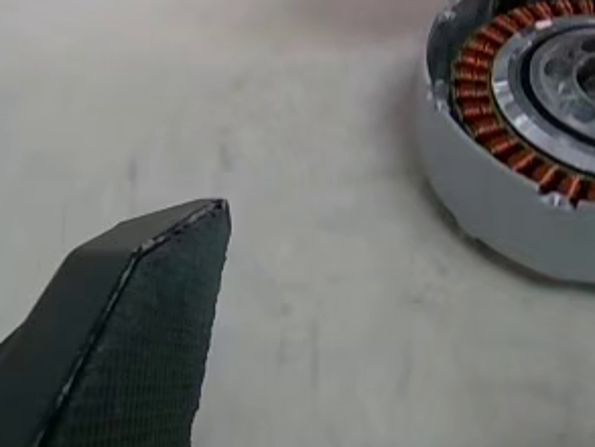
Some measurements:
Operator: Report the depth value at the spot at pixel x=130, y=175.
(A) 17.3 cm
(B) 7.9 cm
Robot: A
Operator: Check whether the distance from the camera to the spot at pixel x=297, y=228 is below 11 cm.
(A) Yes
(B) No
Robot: B
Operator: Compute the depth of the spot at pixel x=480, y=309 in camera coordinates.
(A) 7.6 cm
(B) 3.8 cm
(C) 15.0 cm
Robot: C
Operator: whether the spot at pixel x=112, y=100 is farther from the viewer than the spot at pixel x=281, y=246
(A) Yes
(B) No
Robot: A
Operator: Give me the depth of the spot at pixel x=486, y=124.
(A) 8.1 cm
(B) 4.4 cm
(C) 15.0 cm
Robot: C
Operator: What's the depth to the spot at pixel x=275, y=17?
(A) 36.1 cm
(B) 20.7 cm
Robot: B
